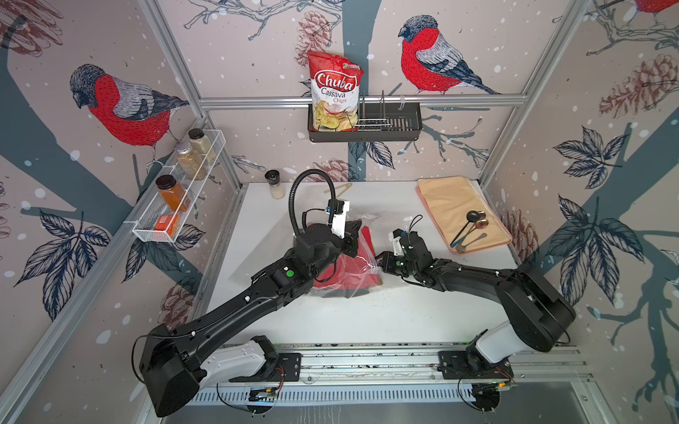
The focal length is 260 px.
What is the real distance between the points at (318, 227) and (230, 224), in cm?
73.1
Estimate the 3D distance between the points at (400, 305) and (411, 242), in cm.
29.2
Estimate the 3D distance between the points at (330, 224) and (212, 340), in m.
0.310
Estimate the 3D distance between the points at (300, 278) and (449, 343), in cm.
57.7
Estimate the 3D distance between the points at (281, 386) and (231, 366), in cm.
25.6
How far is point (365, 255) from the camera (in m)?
0.759
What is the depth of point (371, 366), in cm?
76.0
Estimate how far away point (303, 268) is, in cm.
55.2
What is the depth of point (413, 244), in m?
0.702
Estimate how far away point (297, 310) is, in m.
0.863
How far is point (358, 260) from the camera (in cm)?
76.4
